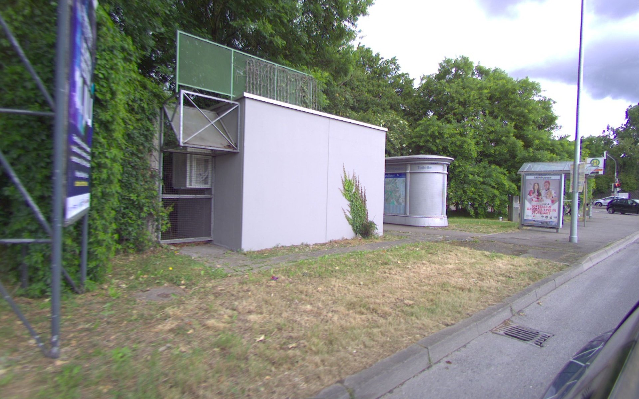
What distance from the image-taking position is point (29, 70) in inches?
109

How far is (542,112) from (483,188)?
6.65 meters

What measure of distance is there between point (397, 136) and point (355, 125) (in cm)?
1229

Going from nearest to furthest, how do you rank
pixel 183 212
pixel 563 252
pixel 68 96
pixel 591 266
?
pixel 68 96
pixel 591 266
pixel 563 252
pixel 183 212

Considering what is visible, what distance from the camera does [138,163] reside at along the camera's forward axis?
659 centimetres

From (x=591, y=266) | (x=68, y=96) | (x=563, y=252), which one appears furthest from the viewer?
(x=563, y=252)

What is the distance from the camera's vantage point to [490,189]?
60.2 feet

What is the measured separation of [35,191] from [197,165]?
579cm

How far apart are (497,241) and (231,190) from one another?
751 cm

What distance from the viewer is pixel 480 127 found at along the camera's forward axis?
20292mm

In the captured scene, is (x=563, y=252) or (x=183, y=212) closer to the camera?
(x=563, y=252)

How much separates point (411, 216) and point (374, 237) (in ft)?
15.3

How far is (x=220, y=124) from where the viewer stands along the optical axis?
7.93 m

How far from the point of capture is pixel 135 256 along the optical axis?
250 inches

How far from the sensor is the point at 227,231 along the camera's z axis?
795cm

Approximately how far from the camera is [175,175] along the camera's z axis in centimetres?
881

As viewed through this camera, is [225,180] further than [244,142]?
Yes

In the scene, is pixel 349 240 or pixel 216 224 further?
pixel 349 240

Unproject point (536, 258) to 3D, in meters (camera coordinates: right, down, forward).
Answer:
(4.69, 1.27, 7.00)

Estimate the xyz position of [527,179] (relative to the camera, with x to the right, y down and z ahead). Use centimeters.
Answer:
(863, -65, 1344)

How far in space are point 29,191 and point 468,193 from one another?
19.3 m

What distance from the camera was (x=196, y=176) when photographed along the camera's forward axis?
834 cm

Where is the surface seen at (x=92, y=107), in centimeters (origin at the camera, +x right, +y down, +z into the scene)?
(-277, -106, 410)
